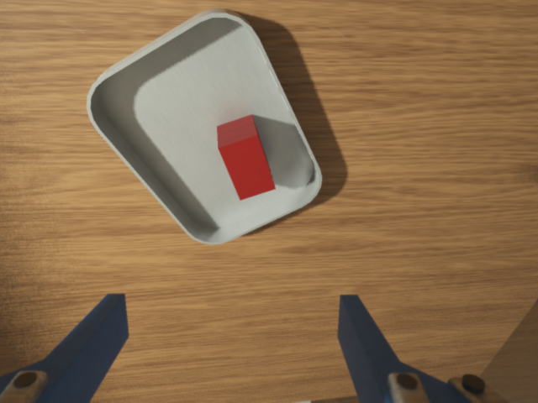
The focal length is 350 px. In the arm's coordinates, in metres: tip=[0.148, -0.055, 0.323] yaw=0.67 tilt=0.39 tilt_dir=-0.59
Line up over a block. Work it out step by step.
Block: pixel (245, 157)
Spot straight below the gripper: (217, 85)
Gap right in the picture ~ 0.023 m
Gap up in the picture ~ -0.054 m
Picture right, in the arm's axes = (cos(yaw), sin(yaw)) = (cos(0.67), sin(0.67)) = (0.784, 0.621)
Picture up, in the arm's axes = (-sin(yaw), cos(yaw)) = (-0.621, 0.784)
Move = gap right * picture right + gap up * picture up = 0.023 * (0.784, 0.621) + (-0.054) * (-0.621, 0.784) = (0.052, -0.028) m
Goal = tip + move = (0.148, -0.055) + (0.052, -0.028) = (0.200, -0.083) m
Distance to move = sqrt(0.052**2 + (-0.028)**2) = 0.059 m
Lined up already (within 0.02 m)? 0.059 >= 0.02, so no
